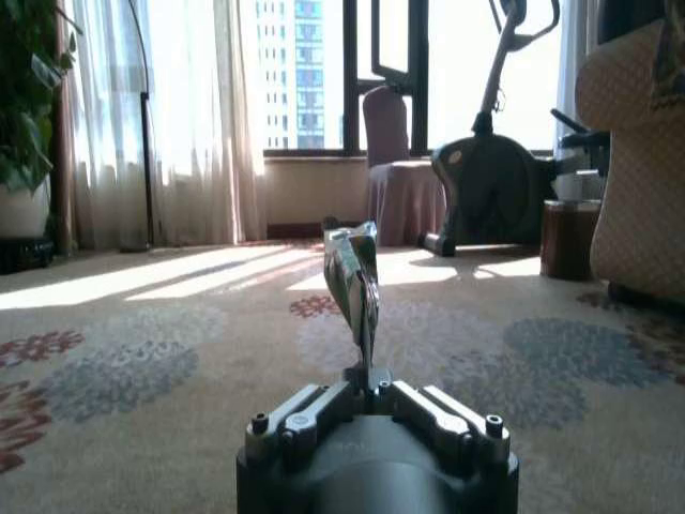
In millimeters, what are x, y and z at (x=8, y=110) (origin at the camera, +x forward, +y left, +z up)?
(1643, 1602, 534)

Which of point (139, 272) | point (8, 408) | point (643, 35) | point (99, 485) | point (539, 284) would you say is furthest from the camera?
point (139, 272)

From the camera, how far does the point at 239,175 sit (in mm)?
2592

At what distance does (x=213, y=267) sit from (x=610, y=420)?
167.0cm

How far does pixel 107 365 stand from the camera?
83.1 cm

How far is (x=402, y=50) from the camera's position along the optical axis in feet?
9.73

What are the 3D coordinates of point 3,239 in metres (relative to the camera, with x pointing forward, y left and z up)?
(1.711, 1.693, 0.082)

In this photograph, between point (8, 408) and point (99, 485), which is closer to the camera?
point (99, 485)

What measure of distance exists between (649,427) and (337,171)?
95.55 inches

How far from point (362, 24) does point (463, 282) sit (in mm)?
2120

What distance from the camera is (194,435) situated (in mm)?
600

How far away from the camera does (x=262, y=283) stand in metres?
1.49

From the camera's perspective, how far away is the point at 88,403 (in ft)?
2.26

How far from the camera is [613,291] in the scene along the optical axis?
1236 millimetres

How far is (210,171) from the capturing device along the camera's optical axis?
2532 millimetres

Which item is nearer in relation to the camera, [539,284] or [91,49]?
[539,284]

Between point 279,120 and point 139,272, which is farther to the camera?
point 279,120

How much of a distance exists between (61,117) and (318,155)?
1.70m

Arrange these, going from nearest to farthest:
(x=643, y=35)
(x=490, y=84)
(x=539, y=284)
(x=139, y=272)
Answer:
(x=643, y=35) → (x=539, y=284) → (x=139, y=272) → (x=490, y=84)

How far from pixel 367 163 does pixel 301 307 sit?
1.72 metres

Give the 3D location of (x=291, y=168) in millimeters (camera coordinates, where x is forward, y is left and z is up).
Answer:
(2762, 438, 553)

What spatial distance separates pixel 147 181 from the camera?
235.3 cm

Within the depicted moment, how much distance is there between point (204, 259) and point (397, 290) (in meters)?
1.20
